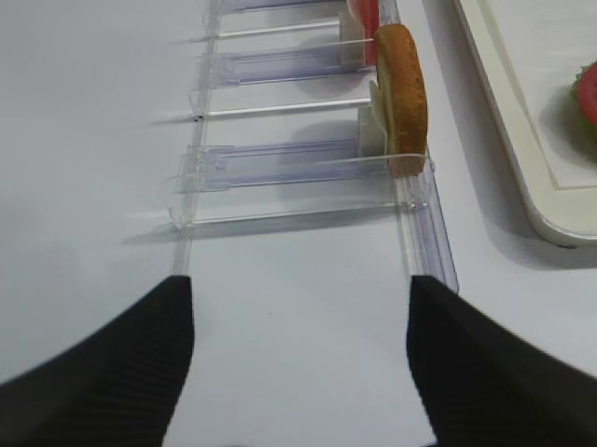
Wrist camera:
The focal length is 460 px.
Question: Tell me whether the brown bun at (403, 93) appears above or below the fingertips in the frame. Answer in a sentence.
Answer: In the frame, the brown bun at (403, 93) is above the fingertips.

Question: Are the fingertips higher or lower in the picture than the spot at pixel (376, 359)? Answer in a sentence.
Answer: The fingertips are higher in the picture.

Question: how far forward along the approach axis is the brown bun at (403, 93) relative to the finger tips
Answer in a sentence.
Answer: For the fingertips to be even with the brown bun at (403, 93), the arm must advance 16.1 centimeters.

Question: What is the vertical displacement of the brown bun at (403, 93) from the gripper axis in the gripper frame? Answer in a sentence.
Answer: For the arm to point straight at the brown bun at (403, 93), its up/down shift in the gripper's own frame is 3.3 centimeters up.

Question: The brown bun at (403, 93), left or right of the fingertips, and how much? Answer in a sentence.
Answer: Taken left-right from the claw, the brown bun at (403, 93) is located 5.9 centimeters to the right.

